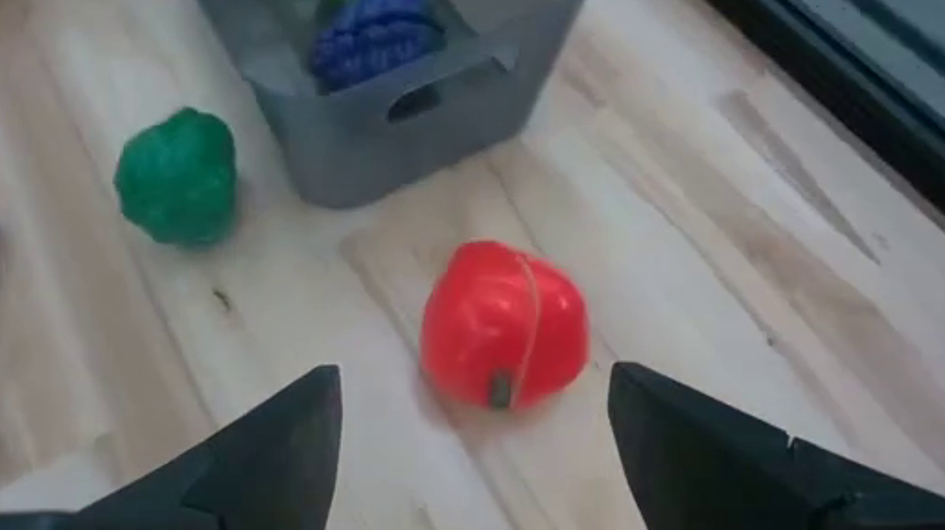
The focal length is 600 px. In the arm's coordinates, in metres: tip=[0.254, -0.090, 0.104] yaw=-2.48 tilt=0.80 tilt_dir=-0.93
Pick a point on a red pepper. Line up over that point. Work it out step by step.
Red pepper: at (501, 322)
Spot straight below the gripper: (439, 475)
Error right in the picture ≈ 0.018 m
Error up in the picture ≈ 0.041 m
Picture right, in the arm's axes = (cos(yaw), sin(yaw)) = (cos(-2.48), sin(-2.48)) = (-0.789, -0.614)
Picture up, in the arm's axes = (-sin(yaw), cos(yaw)) = (0.614, -0.789)
Move = error right * picture right + error up * picture up = 0.018 * (-0.789, -0.614) + 0.041 * (0.614, -0.789) = (0.011, -0.043) m
Target = tip + move = (0.254, -0.090) + (0.011, -0.043) = (0.265, -0.133) m
Length of the move = sqrt(0.011^2 + (-0.043)^2) = 0.044 m
Already lined up (within 0.02 m)? 0.044 >= 0.02, so no
